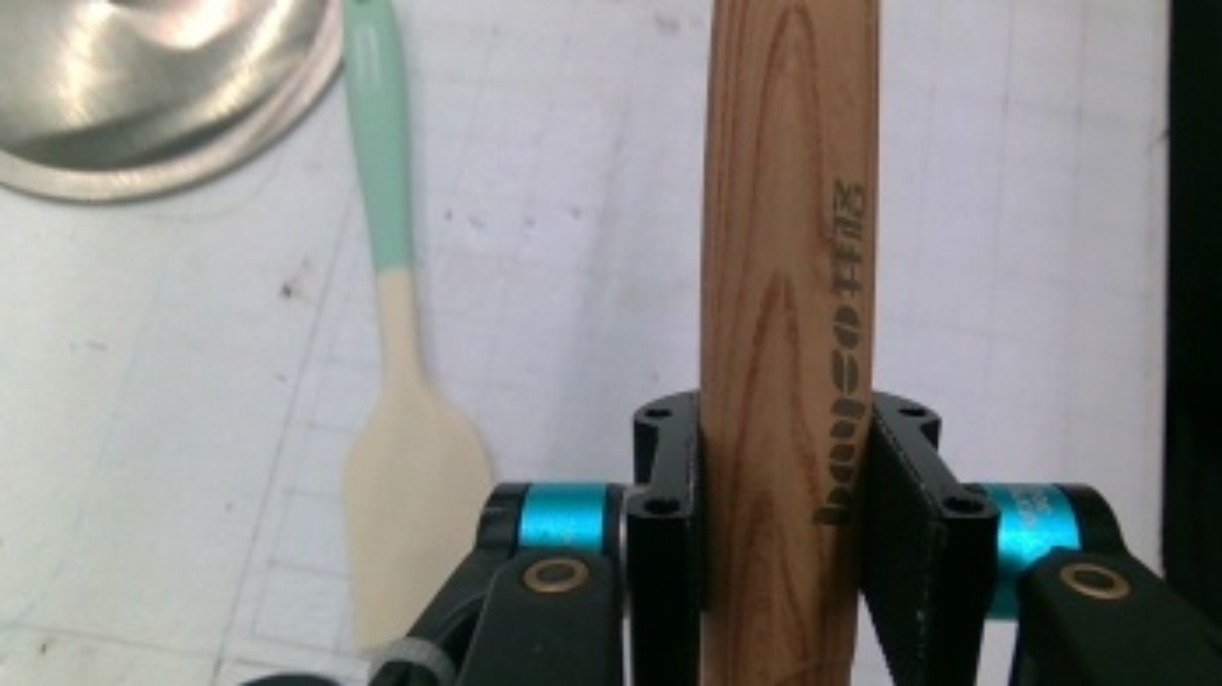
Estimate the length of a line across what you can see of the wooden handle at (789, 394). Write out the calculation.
Actual span: about 2.0 cm
Opposite edges: (700, 393), (868, 396)
Apparent span = sqrt((868 - 700)^2 + (396 - 393)^2) = 168 px
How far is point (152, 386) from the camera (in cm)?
21.9
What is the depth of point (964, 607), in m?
0.07
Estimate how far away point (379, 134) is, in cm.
23.3
